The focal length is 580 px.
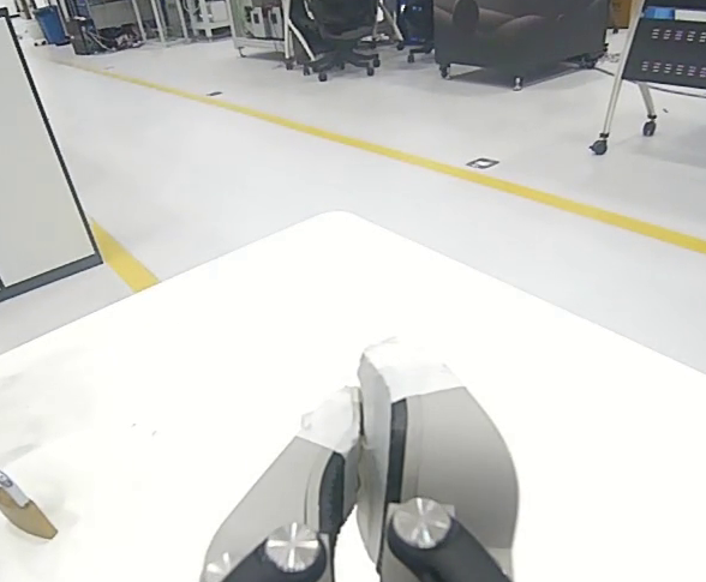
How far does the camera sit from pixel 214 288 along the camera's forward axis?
62.5cm

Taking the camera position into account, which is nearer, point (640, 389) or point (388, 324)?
point (640, 389)

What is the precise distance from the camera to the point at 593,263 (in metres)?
2.100

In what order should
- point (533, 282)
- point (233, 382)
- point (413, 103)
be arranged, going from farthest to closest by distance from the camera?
1. point (413, 103)
2. point (533, 282)
3. point (233, 382)

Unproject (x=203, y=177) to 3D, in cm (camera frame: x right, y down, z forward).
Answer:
(-83.1, -65.2, 340.2)

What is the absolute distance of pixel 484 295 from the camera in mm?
543

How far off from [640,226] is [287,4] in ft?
13.533

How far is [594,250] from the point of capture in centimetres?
217.4

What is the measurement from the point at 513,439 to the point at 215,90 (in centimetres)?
539.2

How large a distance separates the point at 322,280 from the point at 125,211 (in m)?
2.706

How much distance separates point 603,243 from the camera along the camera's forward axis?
2.214 metres

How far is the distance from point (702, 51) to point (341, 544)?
289.7 cm

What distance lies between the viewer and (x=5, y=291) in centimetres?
225.9

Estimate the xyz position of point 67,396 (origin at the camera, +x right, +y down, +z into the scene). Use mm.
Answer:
(-247, 90, 486)

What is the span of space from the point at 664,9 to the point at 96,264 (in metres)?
2.682

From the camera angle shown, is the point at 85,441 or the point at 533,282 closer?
the point at 85,441

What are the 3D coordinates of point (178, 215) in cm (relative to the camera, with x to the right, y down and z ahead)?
(-84.6, -37.8, 292.2)

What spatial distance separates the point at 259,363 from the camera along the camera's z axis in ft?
1.628

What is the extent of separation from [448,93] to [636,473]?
443.8 cm

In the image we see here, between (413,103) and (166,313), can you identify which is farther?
(413,103)

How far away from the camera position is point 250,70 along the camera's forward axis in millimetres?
5914

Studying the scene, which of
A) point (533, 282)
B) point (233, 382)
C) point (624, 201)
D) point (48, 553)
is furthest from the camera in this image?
point (624, 201)

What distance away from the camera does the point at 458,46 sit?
4.840 m
